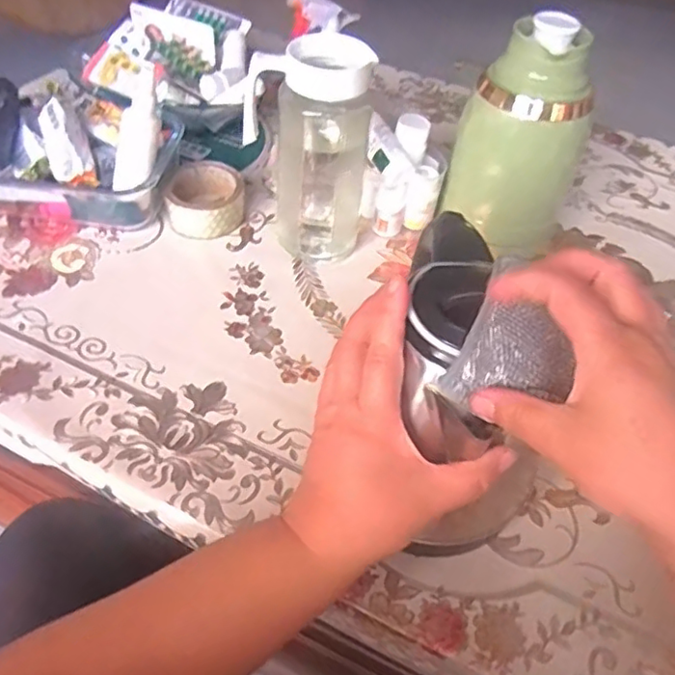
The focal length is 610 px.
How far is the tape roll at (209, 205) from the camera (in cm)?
67.1
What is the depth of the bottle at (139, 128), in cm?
60.6
